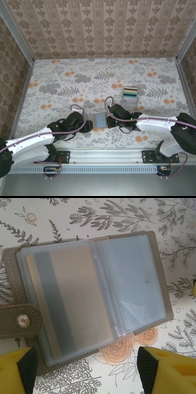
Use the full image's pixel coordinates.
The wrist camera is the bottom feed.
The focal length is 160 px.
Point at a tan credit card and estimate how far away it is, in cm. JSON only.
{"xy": [79, 300], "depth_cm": 13.4}
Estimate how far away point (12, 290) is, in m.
0.12
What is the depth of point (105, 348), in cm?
15.2
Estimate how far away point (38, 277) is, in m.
0.12
